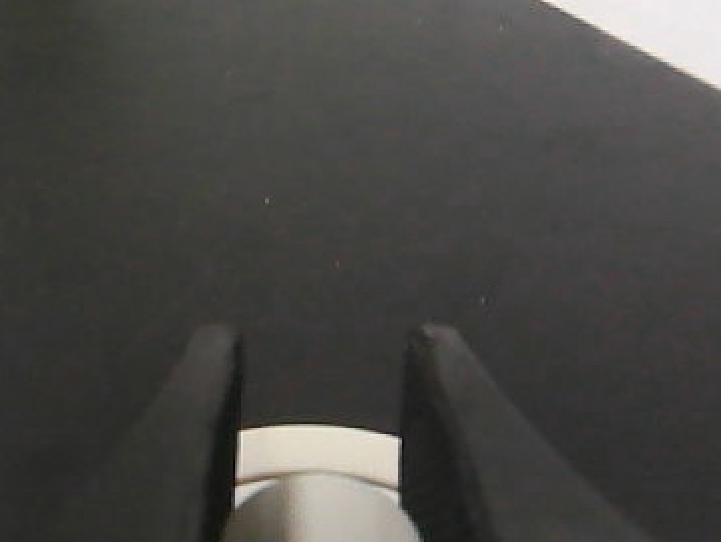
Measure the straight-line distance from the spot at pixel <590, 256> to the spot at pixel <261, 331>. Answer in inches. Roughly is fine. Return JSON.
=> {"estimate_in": 7}
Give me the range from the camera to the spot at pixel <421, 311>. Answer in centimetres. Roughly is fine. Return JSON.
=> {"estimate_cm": 40}
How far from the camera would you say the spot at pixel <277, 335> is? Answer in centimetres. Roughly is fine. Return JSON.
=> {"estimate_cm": 38}
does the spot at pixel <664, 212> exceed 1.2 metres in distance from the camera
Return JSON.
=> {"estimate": false}
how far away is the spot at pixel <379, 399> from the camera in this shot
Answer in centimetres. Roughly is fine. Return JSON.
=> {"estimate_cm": 36}
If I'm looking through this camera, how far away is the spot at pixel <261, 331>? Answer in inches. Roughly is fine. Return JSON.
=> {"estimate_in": 15}
